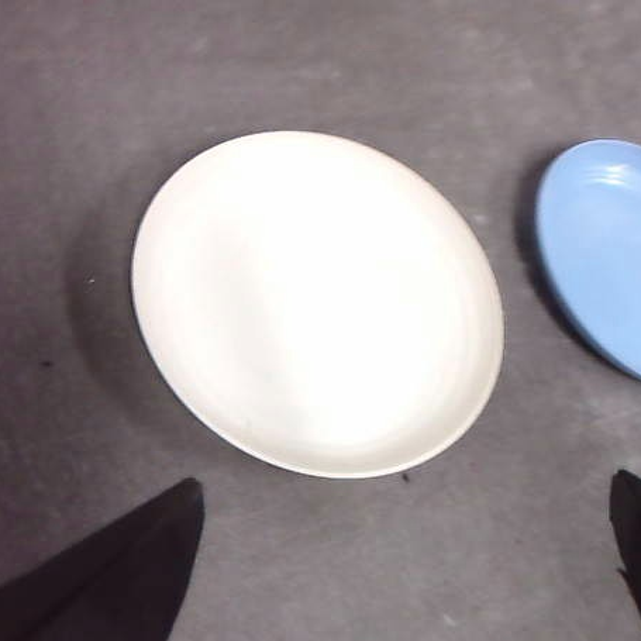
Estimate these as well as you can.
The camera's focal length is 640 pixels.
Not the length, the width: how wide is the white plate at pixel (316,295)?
203 millimeters
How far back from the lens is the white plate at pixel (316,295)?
362 millimeters
